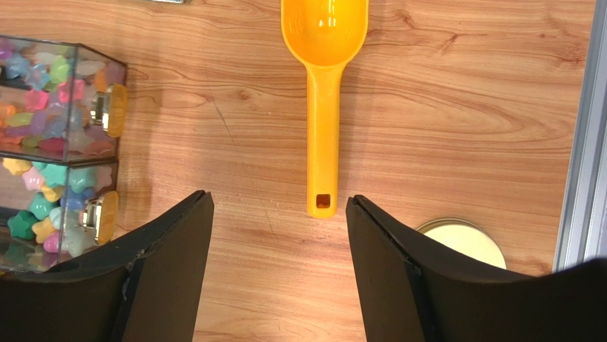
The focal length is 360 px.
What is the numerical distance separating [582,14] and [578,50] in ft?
0.089

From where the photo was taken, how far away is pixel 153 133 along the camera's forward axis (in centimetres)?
29.1

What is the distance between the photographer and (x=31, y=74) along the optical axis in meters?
0.261

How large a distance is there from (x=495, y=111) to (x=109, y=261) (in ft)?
0.977

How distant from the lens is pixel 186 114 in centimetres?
29.0

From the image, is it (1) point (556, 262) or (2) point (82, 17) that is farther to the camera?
(1) point (556, 262)

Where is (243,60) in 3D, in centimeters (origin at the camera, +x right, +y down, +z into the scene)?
(-4.9, -8.9, 28.6)

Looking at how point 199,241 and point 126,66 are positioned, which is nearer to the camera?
point 199,241

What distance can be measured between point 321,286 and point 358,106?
15.1 centimetres

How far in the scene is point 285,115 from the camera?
0.956 ft

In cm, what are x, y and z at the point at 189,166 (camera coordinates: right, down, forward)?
(-9.4, -0.4, 29.4)

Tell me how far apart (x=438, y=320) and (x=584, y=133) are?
31.0 centimetres

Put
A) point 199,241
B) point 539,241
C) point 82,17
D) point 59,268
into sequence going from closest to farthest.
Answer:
point 59,268 < point 199,241 < point 82,17 < point 539,241

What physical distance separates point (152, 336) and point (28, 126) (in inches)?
10.85

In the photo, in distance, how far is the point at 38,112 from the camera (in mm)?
269

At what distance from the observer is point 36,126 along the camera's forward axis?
10.72 inches

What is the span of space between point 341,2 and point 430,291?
0.768ft

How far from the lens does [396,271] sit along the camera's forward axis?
0.087 metres

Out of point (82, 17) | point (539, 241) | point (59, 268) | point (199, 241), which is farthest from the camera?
point (539, 241)

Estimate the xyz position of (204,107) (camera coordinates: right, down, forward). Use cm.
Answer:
(-8.1, -5.2, 29.0)

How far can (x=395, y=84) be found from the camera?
29.0 centimetres

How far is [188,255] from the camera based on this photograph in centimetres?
11.2
